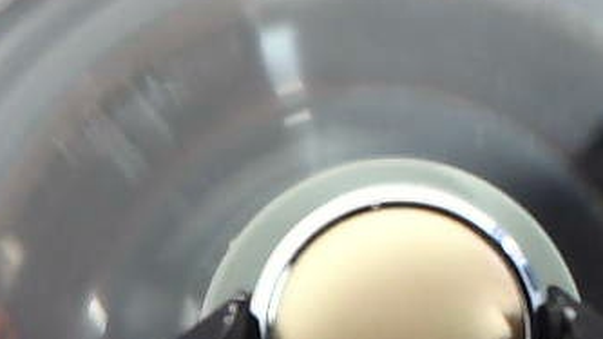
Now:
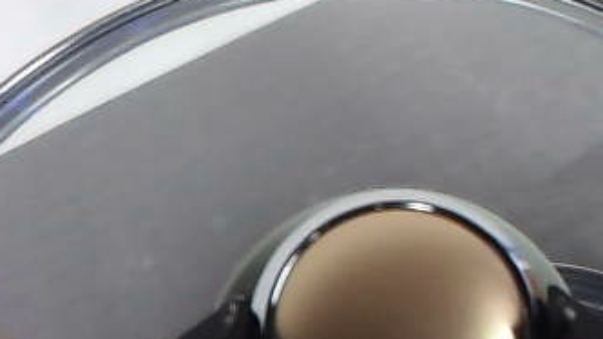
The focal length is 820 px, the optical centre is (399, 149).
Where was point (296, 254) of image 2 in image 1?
moved
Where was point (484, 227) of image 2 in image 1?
moved
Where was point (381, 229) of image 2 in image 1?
moved
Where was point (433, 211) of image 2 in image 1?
moved
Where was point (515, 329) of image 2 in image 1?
moved
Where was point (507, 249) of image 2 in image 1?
moved
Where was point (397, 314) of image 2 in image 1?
moved
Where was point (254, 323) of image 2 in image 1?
on the gripper
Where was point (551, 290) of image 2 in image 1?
on the gripper
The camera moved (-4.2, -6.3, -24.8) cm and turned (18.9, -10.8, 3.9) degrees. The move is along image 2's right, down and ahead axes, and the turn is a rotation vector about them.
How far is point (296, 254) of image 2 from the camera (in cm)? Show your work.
In image 1: it moved, so can't triangulate
Estimated depth ≈ 11.8 cm
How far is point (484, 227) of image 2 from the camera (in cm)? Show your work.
In image 1: it moved, so can't triangulate
Estimated depth ≈ 12.0 cm
